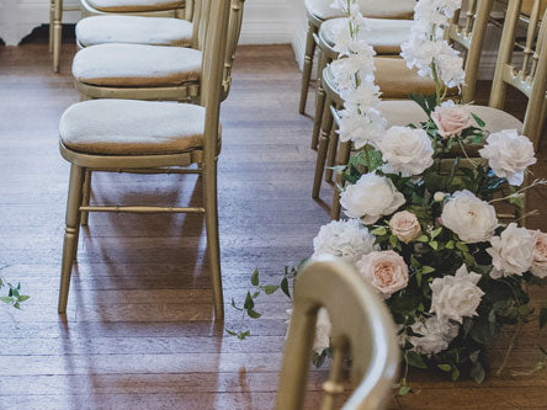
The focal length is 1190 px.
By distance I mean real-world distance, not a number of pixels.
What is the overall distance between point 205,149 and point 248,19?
10.1 feet

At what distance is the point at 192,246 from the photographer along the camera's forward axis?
11.9 ft

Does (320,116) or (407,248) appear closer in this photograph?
(407,248)

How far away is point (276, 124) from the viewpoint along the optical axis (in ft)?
15.7

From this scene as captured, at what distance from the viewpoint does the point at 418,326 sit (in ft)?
9.35

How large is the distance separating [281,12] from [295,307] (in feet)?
16.0

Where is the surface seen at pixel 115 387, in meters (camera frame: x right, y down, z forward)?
(-0.38, 0.43, 2.82)

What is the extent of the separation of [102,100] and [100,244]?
55cm

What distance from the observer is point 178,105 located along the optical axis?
327 cm

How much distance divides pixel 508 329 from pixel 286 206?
100 centimetres

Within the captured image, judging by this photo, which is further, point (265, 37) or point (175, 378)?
point (265, 37)

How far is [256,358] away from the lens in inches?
117

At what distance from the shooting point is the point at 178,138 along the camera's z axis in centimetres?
304

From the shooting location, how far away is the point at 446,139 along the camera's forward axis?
2.87 meters

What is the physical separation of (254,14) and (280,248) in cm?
266

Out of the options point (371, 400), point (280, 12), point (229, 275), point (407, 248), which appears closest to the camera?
point (371, 400)

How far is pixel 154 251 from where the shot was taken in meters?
3.59

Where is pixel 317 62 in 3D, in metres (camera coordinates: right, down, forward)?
(0.20, -0.66, 5.57)

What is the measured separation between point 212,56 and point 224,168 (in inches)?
52.1

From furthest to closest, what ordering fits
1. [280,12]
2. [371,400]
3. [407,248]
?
[280,12]
[407,248]
[371,400]

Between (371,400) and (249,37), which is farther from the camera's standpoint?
(249,37)

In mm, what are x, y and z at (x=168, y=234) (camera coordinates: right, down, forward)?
(-330, 92, 3716)

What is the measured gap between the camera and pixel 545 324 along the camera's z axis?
2.99m
